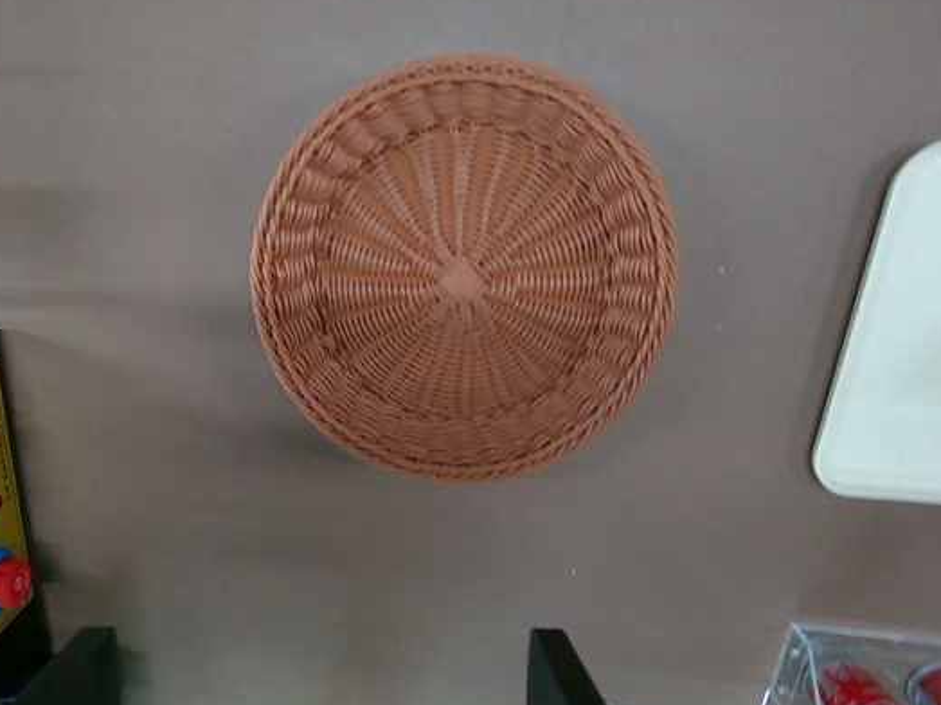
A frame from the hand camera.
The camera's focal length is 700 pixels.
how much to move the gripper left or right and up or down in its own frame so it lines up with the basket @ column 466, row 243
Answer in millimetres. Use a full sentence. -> The in-plane displacement from the gripper axis to the basket @ column 466, row 243 amounts to 78 mm right and 119 mm up.
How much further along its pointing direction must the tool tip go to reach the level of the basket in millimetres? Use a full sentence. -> The forward distance from the fingertips along the approach axis to the basket is 378 mm.
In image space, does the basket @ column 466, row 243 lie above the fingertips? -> Yes.
